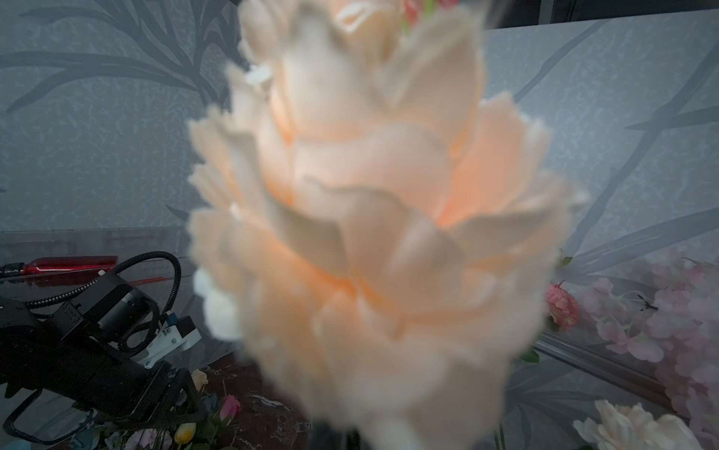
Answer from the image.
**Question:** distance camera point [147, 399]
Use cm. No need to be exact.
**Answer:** 33

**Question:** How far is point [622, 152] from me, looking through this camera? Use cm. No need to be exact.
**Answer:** 45

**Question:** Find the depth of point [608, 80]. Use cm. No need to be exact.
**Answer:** 45

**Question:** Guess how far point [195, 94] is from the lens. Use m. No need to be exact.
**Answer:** 0.62

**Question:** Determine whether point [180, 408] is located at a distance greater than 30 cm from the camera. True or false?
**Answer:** true

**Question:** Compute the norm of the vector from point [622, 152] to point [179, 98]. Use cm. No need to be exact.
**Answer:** 92

